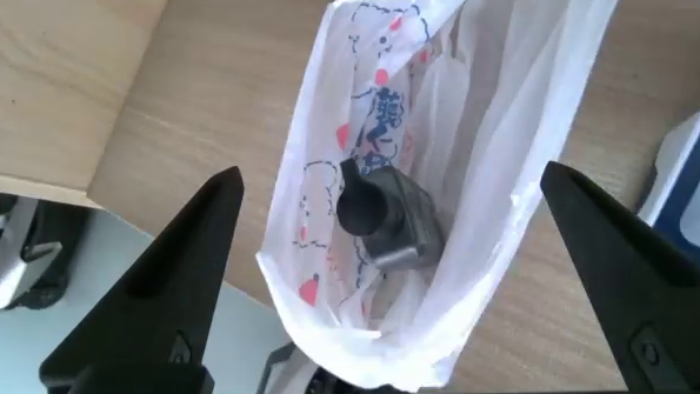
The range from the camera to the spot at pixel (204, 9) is 493mm.
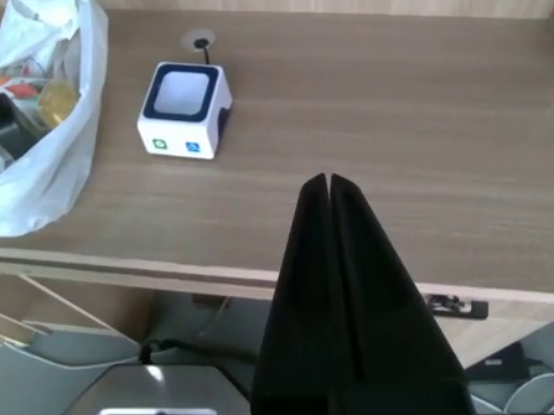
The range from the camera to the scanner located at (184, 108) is 521mm.
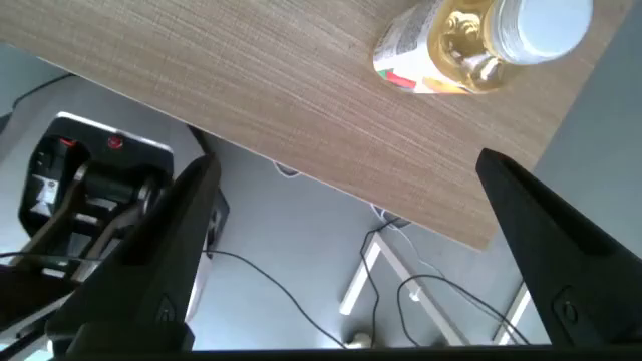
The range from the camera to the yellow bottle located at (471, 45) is 171mm.
